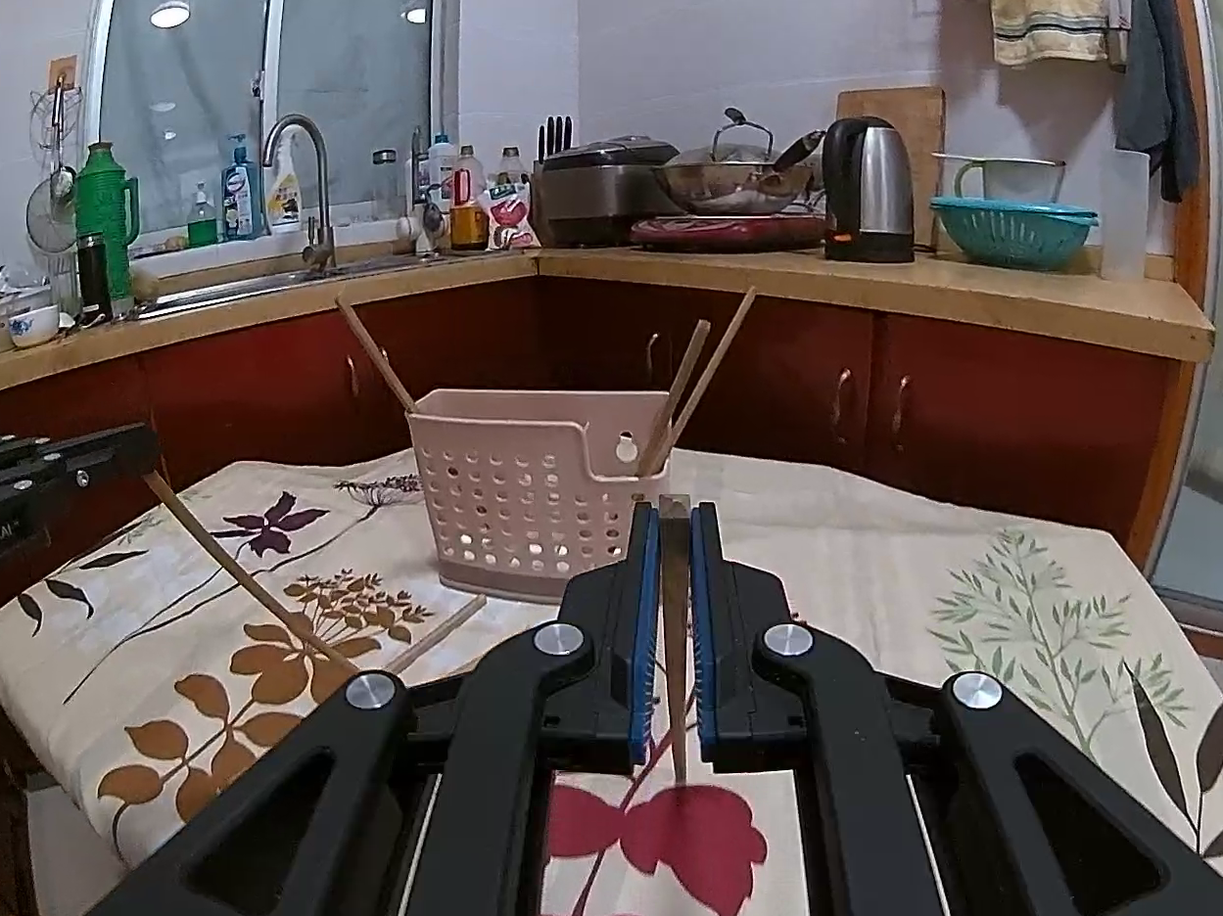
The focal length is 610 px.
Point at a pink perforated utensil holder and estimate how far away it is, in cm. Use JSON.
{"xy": [530, 485], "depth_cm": 39.3}
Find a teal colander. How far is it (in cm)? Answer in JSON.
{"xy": [1004, 234], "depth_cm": 82.9}
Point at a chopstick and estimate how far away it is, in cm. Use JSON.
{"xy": [383, 366], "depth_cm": 37.4}
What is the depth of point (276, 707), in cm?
27.9
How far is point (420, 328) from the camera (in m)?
1.018
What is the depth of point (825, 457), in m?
0.798
